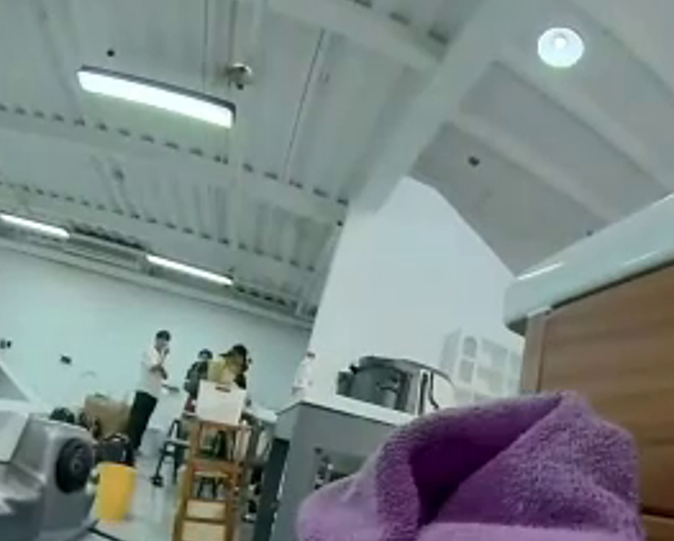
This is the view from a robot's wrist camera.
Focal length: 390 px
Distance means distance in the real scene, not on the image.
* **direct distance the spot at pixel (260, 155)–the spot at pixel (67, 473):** 361 cm
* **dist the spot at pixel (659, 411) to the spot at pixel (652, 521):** 3 cm
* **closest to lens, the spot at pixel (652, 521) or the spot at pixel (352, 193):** the spot at pixel (652, 521)
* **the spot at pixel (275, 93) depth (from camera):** 285 cm
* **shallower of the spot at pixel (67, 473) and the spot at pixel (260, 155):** the spot at pixel (67, 473)
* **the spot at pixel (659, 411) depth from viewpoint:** 7 cm
